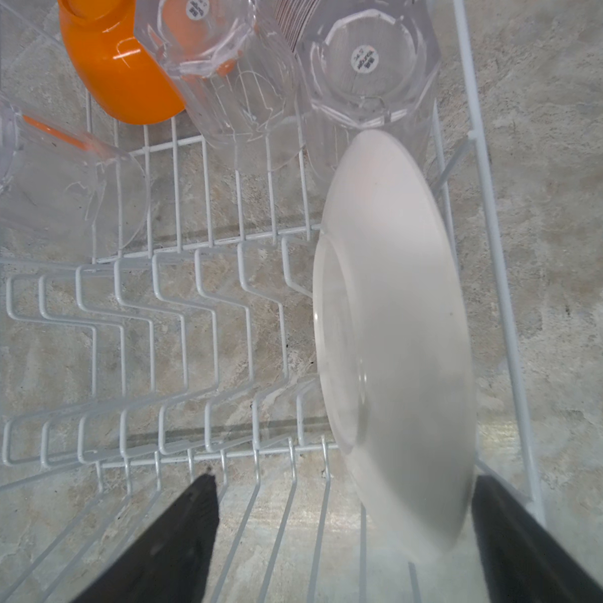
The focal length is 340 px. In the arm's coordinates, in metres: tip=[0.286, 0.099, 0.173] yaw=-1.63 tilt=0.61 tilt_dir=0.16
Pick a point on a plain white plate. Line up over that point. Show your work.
Plain white plate: pixel (389, 304)
Where the gripper would land: (373, 401)
Offset right in the image: about 0.014 m
Offset up in the image: about 0.051 m
Image right, in the arm's axes = (cos(yaw), sin(yaw)) = (cos(-1.63), sin(-1.63)) = (-0.059, -0.998)
Image up, in the arm's axes = (-sin(yaw), cos(yaw)) = (0.998, -0.059)
Move = offset right * image right + offset up * image up = 0.014 * (-0.059, -0.998) + 0.051 * (0.998, -0.059) = (0.050, -0.017) m
Goal = tip + move = (0.286, 0.099) + (0.050, -0.017) = (0.336, 0.082) m
Length of the move = sqrt(0.050^2 + (-0.017)^2) = 0.053 m
Lined up before the move (within 0.02 m)? 0.053 >= 0.02, so no
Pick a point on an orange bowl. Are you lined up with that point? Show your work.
Orange bowl: pixel (124, 78)
Where the gripper would land: (373, 401)
Offset right in the image: about -0.171 m
Offset up in the image: about 0.217 m
Image right, in the arm's axes = (cos(yaw), sin(yaw)) = (cos(-1.63), sin(-1.63)) = (-0.059, -0.998)
Image up, in the arm's axes = (-sin(yaw), cos(yaw)) = (0.998, -0.059)
Move = offset right * image right + offset up * image up = -0.171 * (-0.059, -0.998) + 0.217 * (0.998, -0.059) = (0.227, 0.158) m
Goal = tip + move = (0.286, 0.099) + (0.227, 0.158) = (0.513, 0.257) m
Length of the move = sqrt(0.227^2 + 0.158^2) = 0.277 m
Lined up (within 0.02 m)? 0.277 >= 0.02, so no
